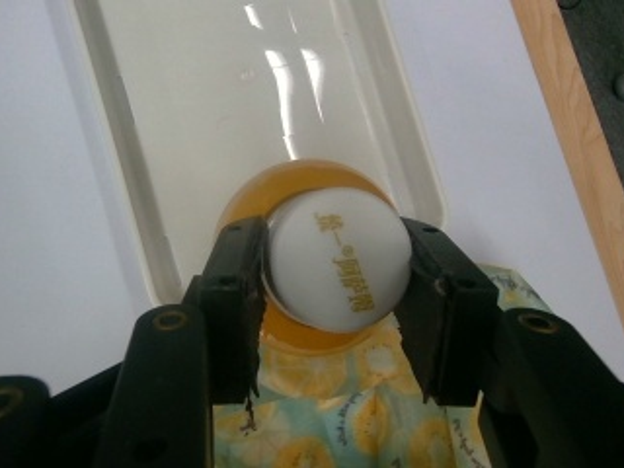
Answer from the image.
Where in the image can you see the orange bottle?
(340, 264)
Is the cream tray at (116, 147) nearer than 6.7 inches to the camera or not? Yes or no?
No
